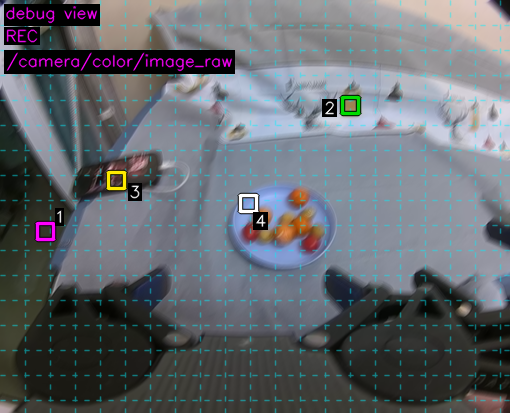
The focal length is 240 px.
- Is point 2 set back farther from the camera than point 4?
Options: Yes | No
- Yes
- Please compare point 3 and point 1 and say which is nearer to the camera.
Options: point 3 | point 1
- point 3
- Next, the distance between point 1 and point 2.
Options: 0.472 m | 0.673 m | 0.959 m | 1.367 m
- 1.367 m
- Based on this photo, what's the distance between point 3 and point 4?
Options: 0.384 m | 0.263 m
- 0.263 m
